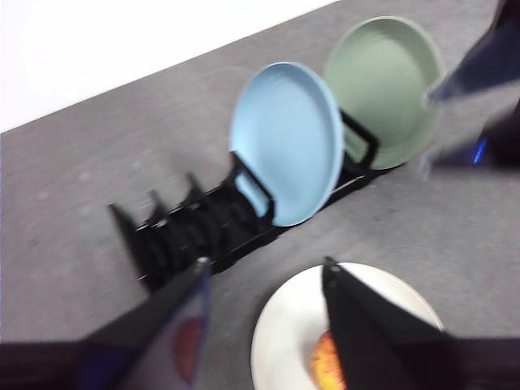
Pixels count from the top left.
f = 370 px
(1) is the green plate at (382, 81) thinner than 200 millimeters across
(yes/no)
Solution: yes
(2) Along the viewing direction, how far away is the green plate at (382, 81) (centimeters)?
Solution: 52.1 centimeters
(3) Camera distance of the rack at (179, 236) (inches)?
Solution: 19.2 inches
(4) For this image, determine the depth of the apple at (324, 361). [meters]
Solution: 0.341 meters
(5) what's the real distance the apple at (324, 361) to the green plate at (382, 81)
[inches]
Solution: 14.8 inches
